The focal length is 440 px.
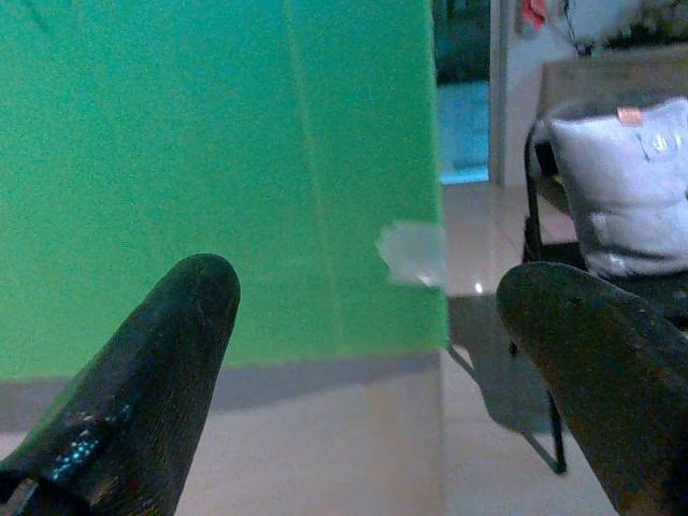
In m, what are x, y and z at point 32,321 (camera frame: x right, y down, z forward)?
(-0.238, 0.053, 0.331)

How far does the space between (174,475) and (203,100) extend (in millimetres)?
207

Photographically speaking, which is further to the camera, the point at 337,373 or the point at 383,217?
the point at 337,373

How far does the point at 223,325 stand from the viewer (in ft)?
0.290

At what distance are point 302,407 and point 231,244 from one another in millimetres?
136

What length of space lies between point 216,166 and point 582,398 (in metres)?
0.217

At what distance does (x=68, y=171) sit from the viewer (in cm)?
26.8

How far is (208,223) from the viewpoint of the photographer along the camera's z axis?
0.857 ft

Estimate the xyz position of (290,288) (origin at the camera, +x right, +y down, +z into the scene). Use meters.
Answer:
(-0.033, 0.022, 0.268)

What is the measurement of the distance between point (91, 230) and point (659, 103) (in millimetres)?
957

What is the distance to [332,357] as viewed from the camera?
0.287 m

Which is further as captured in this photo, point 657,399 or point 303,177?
point 303,177

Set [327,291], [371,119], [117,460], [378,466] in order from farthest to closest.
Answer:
[378,466], [327,291], [371,119], [117,460]

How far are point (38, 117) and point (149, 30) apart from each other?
9.5 centimetres

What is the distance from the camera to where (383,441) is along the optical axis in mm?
316

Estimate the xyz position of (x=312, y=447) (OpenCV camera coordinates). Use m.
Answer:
(-0.025, 0.150, 0.335)

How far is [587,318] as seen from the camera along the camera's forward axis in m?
0.074

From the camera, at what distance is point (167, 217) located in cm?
26.6

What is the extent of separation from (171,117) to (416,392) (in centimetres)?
22.6

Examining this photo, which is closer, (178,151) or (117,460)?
(117,460)

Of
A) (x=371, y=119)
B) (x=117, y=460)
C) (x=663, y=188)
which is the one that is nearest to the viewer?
(x=117, y=460)

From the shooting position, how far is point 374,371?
0.944 ft

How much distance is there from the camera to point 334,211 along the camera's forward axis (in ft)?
0.794
